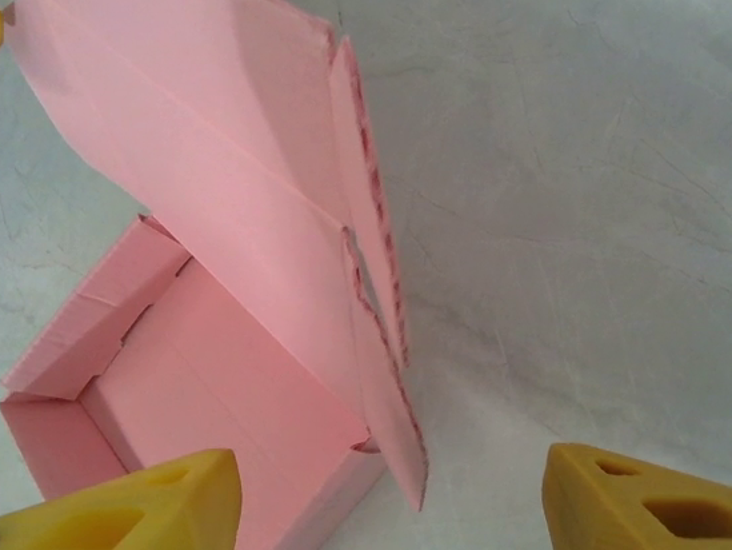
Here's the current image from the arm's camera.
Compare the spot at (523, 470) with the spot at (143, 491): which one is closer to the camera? spot at (143, 491)
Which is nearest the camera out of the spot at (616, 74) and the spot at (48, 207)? spot at (616, 74)
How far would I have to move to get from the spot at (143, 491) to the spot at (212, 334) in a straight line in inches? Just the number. 7.4
